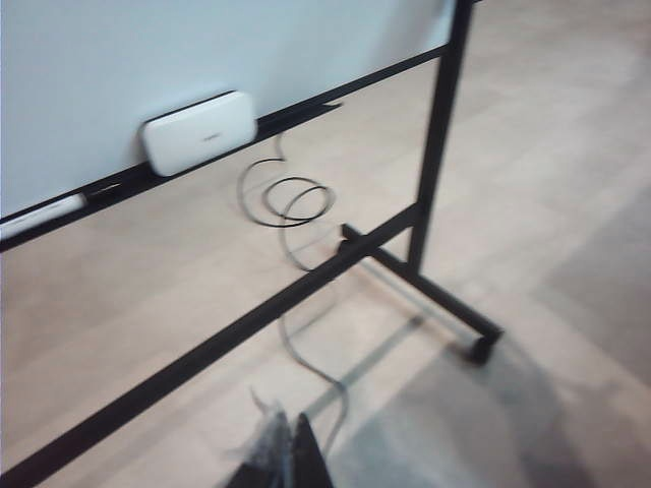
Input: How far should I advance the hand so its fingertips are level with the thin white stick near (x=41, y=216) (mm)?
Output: 336 millimetres
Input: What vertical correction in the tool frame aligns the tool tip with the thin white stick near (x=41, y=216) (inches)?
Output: down: 4.4 inches
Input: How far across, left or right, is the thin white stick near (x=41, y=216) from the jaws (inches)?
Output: left: 10.8 inches
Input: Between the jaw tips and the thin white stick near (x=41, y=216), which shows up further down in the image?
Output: the jaw tips
